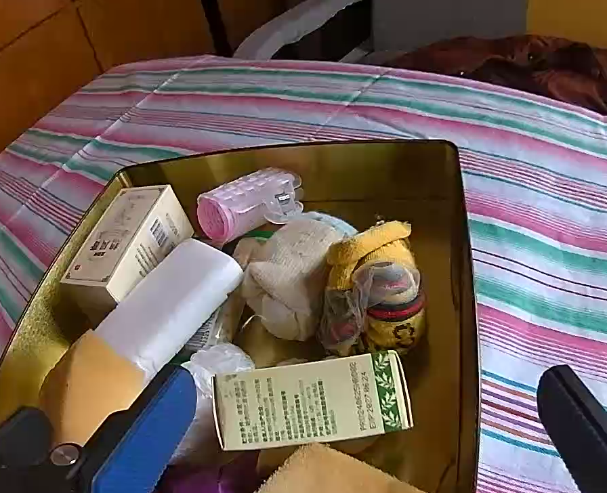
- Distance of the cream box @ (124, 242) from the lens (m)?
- 0.258 meters
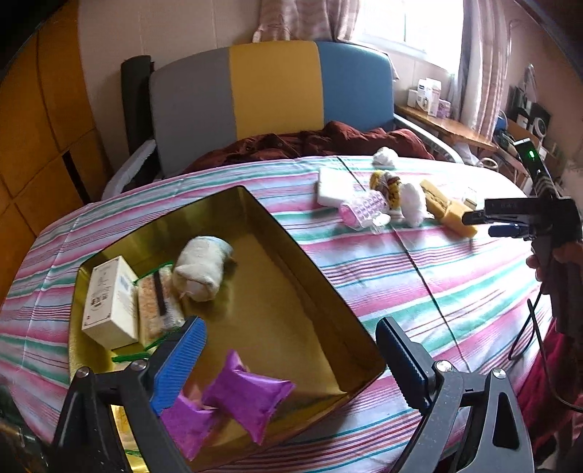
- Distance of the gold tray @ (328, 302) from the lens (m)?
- 0.194 meters
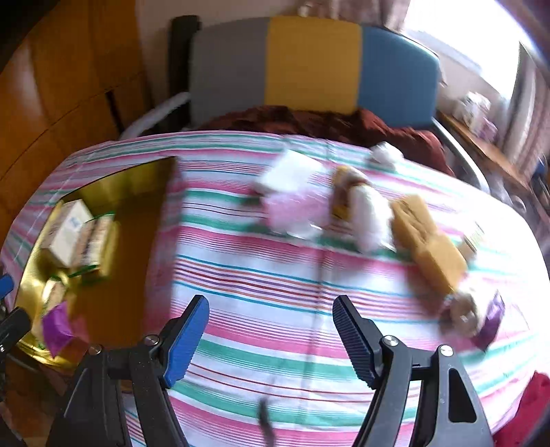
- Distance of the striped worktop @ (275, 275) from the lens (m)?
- 0.203 meters
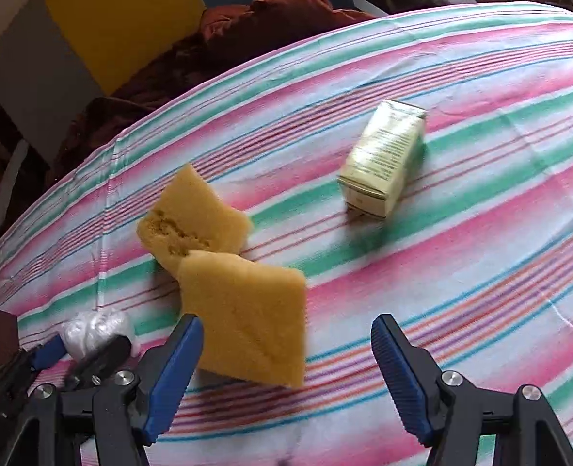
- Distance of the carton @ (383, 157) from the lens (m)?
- 0.158 meters
